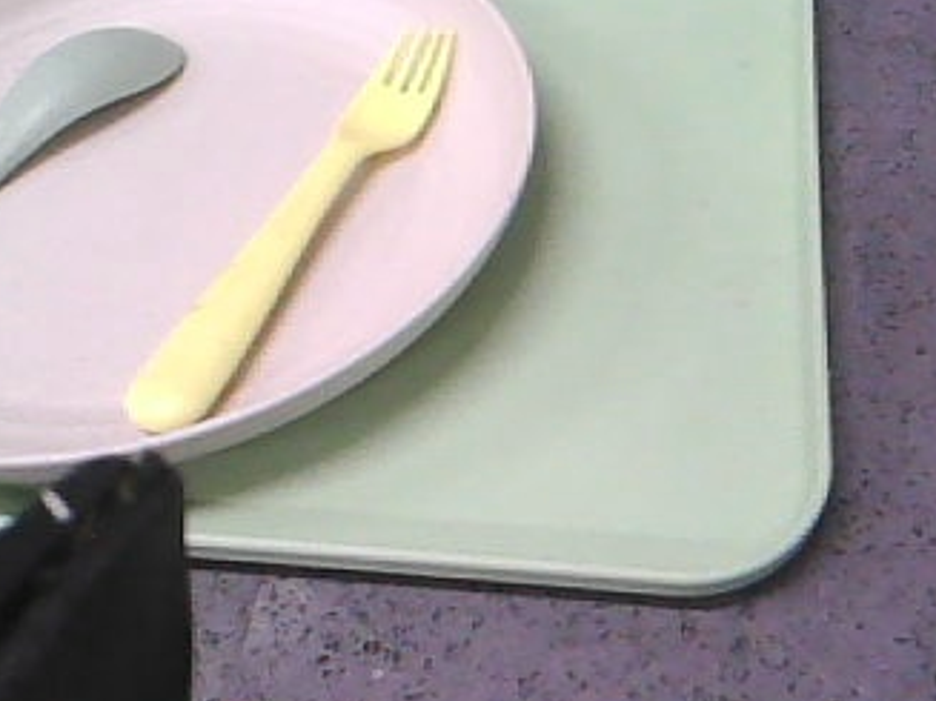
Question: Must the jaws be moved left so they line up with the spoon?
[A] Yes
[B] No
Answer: A

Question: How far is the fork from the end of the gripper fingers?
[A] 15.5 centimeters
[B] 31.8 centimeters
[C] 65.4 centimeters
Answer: B

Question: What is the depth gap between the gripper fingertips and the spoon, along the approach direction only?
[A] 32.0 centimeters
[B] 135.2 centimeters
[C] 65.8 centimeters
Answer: A

